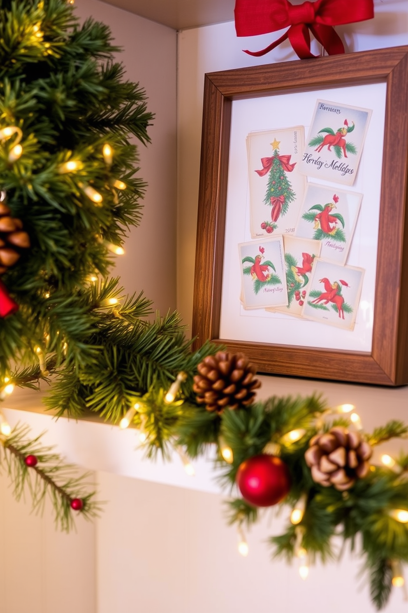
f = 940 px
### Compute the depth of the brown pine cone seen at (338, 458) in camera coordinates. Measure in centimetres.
70.2 cm

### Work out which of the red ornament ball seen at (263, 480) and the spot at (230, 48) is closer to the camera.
the red ornament ball seen at (263, 480)

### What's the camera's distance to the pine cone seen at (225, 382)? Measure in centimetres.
79.2 cm

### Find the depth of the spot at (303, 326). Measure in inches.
41.4 in

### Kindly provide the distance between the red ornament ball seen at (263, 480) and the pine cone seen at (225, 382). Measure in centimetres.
11.6 cm

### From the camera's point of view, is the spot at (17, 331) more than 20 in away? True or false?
true

